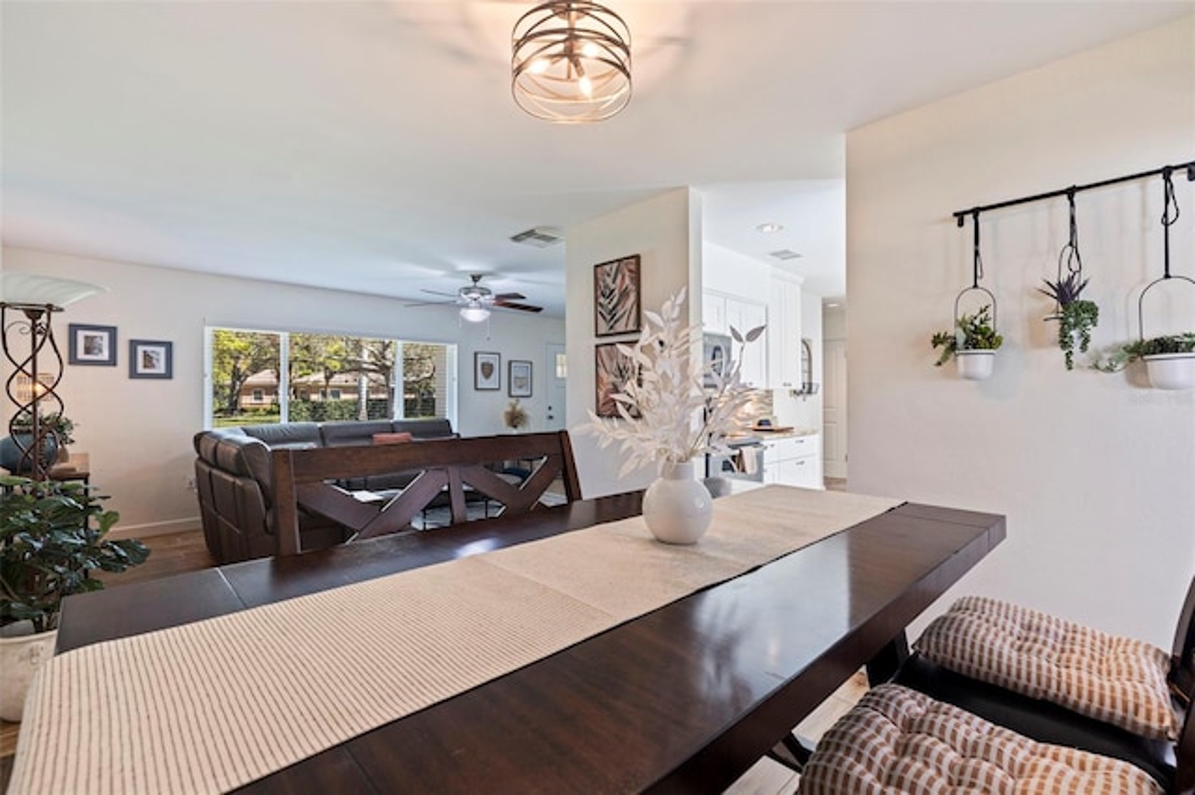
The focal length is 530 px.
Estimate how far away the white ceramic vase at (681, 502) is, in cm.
120.5
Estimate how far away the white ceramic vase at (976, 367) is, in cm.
196.8
